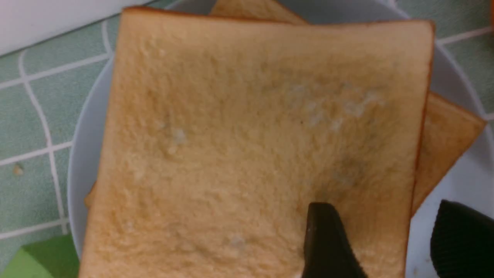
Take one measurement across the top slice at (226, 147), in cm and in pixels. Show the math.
Actual size: about 11.5 cm
Edges: (103, 142), (416, 156)
Apparent size = sqrt((416 - 103)^2 + (156 - 142)^2) = 313 px
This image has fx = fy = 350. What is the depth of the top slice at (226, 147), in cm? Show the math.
Depth = focal length * actual size / apparent size = 350 * 11.5 / 313 = 12.9 cm
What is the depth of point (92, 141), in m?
0.167
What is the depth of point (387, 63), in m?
0.129
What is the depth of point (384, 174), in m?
0.127
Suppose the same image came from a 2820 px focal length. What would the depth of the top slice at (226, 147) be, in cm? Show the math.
Depth = focal length * actual size / apparent size = 2820 * 11.5 / 313 = 103.6 cm
